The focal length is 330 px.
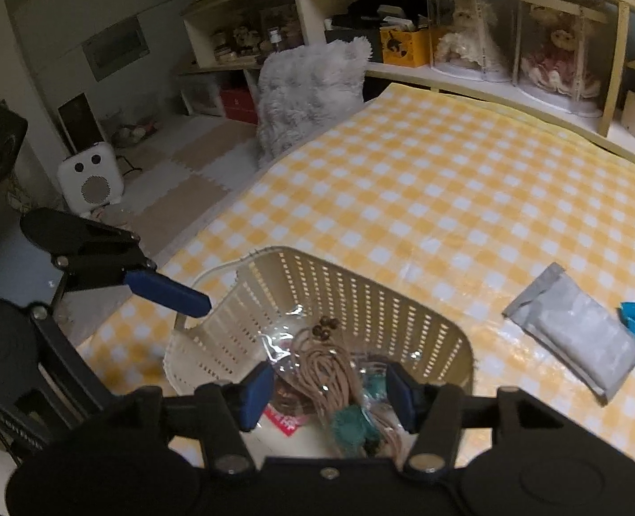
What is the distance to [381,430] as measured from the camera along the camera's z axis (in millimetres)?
191

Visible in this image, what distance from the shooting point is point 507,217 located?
13.46 inches

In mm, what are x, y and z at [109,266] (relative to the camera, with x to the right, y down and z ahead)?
(-116, 2, 159)

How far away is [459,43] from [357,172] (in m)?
0.410

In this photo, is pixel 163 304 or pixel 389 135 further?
pixel 389 135

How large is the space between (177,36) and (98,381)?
93.01 inches

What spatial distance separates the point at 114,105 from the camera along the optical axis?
1.645 meters

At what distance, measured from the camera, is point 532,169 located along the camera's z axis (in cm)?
38.0

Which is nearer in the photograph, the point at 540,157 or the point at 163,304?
the point at 163,304

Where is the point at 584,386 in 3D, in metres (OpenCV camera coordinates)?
(0.244, 0.112, 0.213)

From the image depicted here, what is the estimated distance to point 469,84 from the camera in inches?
21.41

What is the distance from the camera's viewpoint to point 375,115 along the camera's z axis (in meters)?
0.530

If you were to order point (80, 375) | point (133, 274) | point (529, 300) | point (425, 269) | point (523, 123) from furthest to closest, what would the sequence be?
1. point (523, 123)
2. point (425, 269)
3. point (529, 300)
4. point (133, 274)
5. point (80, 375)

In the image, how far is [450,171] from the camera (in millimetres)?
406

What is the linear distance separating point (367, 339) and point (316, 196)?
21.9cm

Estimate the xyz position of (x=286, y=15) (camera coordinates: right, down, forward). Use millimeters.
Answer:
(-125, -899, 984)

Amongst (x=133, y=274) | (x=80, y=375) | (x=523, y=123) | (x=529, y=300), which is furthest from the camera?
(x=523, y=123)

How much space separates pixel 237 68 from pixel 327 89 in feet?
1.892

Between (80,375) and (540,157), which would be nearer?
(80,375)

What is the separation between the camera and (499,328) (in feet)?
0.895

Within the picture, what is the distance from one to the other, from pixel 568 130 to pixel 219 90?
1.287 meters

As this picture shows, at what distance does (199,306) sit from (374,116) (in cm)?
45.7

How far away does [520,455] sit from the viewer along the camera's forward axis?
0.046 meters
